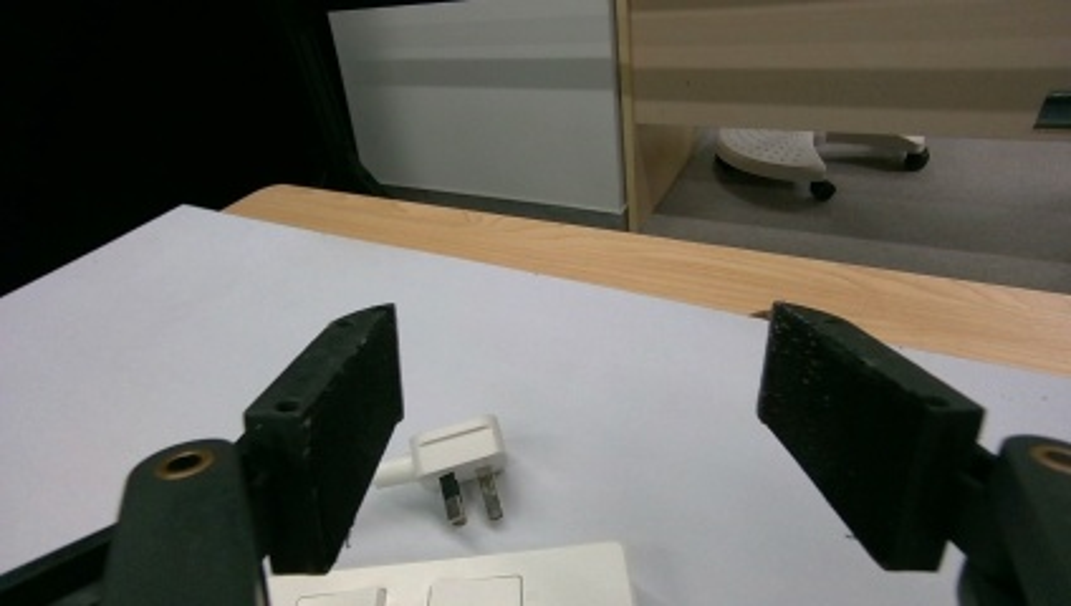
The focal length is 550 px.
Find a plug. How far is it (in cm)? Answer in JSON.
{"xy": [455, 455], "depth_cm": 20.8}
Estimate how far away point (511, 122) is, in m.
1.55
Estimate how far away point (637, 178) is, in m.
1.53
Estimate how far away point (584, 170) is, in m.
1.55
